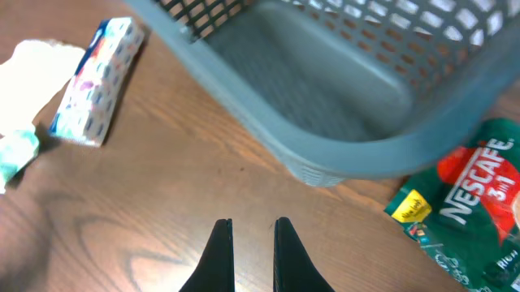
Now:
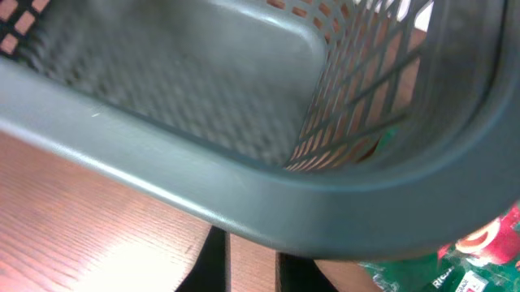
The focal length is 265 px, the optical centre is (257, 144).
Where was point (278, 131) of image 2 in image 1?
[343, 133]
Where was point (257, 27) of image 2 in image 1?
[324, 54]
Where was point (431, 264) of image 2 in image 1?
[492, 245]
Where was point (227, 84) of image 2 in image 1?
[301, 98]
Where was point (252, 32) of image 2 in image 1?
[320, 59]
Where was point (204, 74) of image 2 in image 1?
[283, 91]
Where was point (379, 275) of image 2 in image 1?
[440, 252]
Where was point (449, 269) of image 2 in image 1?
[514, 252]
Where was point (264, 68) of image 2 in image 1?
[330, 85]
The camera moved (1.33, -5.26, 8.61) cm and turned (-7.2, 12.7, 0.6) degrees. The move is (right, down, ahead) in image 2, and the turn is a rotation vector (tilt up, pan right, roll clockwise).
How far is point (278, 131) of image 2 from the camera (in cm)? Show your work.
Match in image 1: (343, 133)
Lens distortion: small
With the camera's turn undone = (343, 133) rotated by (7.2, -12.7, -0.6) degrees = (282, 100)
Shift in y = 100 - 131 = -31 px
Pixels from centre = 100 - 144 = -44 px
Depth = (focal length · move down - pixels from centre · move ahead) / shift = (265 · (-5.26) - (-44) · 8.61) / (-31) = (-1393.9 - (-378.84)) / (-31) = -1015.06 / (-31) = 32.7 cm
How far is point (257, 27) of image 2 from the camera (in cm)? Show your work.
Match in image 1: (324, 54)
Lens distortion: small
With the camera's turn undone = (324, 54) rotated by (7.2, -12.7, -0.6) degrees = (265, 18)
Shift in y = 18 - 27 = -9 px, too small to triangulate
Estimated depth ≈ 35.7 cm
